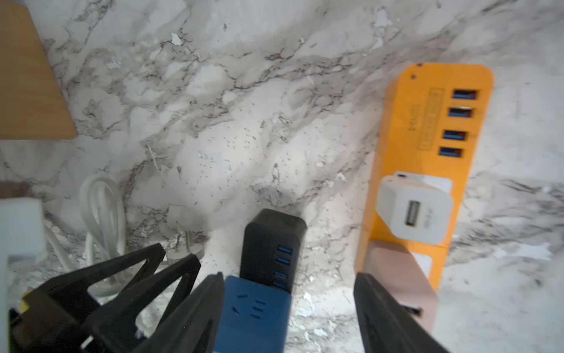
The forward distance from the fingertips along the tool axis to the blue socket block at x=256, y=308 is 1 inch.
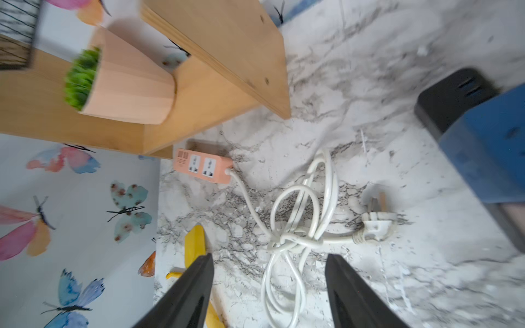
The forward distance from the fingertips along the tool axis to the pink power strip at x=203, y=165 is 10 inches.
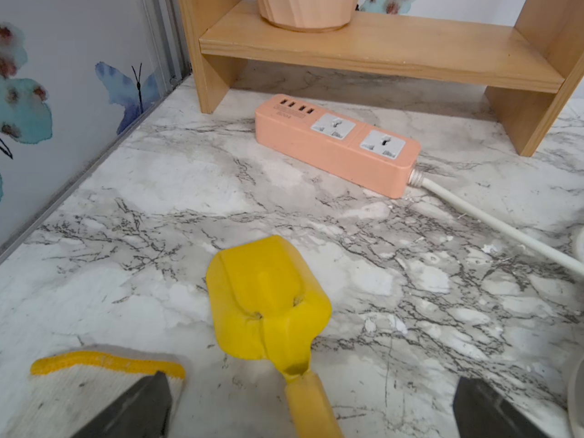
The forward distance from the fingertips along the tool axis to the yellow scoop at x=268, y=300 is 3 inches.
